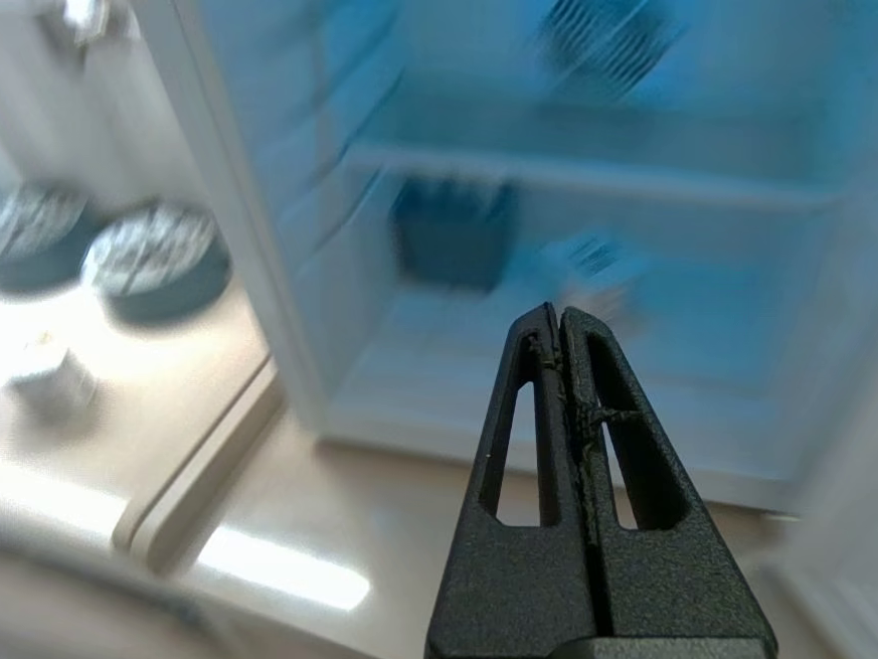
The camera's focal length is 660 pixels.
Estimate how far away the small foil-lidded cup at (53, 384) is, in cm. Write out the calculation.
True span ≈ 6.5 cm
Edge pixels: (22, 351), (78, 412)
Apparent span = √((78 - 22)² + (412 - 351)²) = 83 px
Distance from the camera = focal length · true span / apparent span = 660 · 6.5 / 83 = 51.7 cm
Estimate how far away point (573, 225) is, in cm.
58.1
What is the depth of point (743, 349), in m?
0.48
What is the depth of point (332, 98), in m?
0.41
